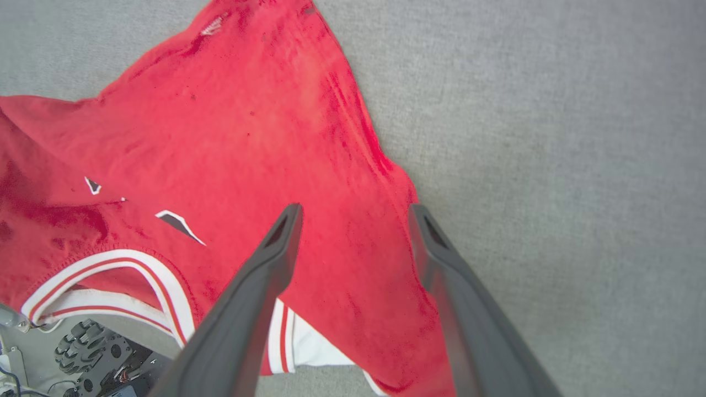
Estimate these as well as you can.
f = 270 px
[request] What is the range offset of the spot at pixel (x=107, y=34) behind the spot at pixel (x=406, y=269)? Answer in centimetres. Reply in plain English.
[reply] 8.4 centimeters more distance.
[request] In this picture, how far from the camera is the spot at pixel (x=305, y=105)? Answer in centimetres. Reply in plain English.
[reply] Maybe 18.2 centimeters.
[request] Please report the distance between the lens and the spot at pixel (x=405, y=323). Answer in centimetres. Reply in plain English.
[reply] Roughly 15.7 centimeters from the viewpoint.
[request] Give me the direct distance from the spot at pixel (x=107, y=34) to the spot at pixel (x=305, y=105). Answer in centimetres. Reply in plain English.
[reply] Straight line: 22.6 centimeters.
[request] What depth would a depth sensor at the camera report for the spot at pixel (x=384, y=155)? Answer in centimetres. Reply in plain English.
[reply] I'd say 17.2 centimeters.
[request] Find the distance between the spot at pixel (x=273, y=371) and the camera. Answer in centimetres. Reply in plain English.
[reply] It's roughly 17.9 centimeters from the lens.
